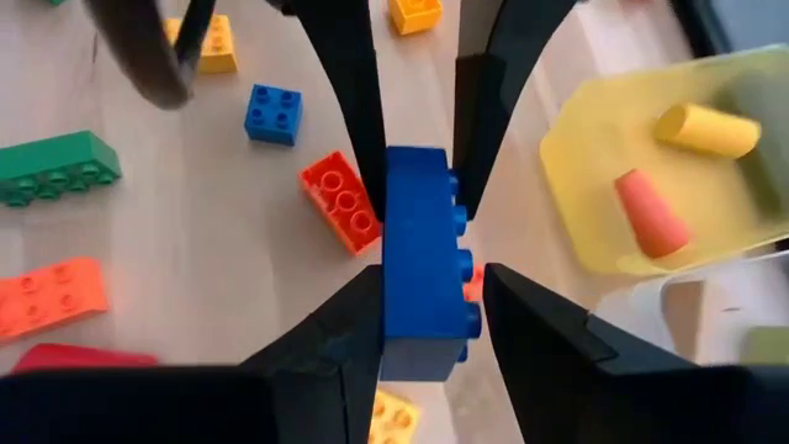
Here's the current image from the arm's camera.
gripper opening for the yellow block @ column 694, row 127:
3.1 centimeters.
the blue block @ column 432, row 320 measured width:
2.3 centimeters.
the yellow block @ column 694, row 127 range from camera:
30.2 centimeters.
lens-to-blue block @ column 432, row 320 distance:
9.0 centimeters.
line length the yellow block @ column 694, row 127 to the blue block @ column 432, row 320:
31.9 centimeters.
